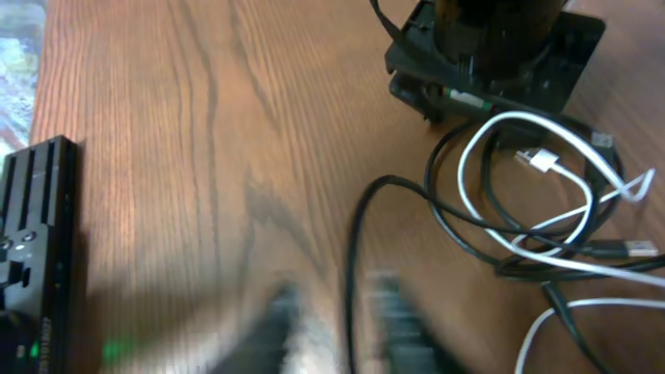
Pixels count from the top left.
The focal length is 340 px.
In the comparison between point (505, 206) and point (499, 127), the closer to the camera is point (499, 127).
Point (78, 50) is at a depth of 433 mm.
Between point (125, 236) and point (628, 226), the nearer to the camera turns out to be point (628, 226).
